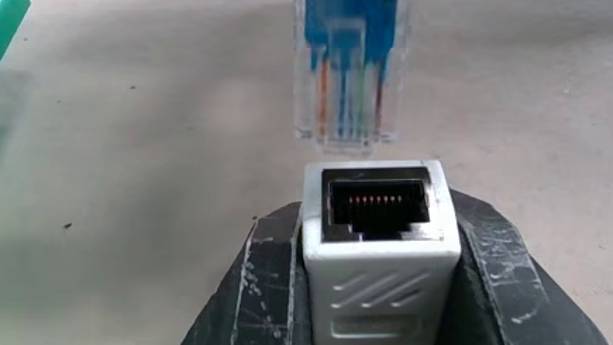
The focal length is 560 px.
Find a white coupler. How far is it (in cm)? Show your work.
Position in the image: (375, 282)
Opposite edges: (305, 271), (455, 268)
Size in pixels = sqrt((455 - 305)^2 + (271 - 268)^2) = 150 px
True size ≈ 2.0 cm
Distance = focal length * true size / size in pixels = 560 * 2.0 / 150 = 7.5 cm
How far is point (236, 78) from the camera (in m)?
0.145
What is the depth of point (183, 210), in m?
0.112
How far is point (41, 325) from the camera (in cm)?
9.4
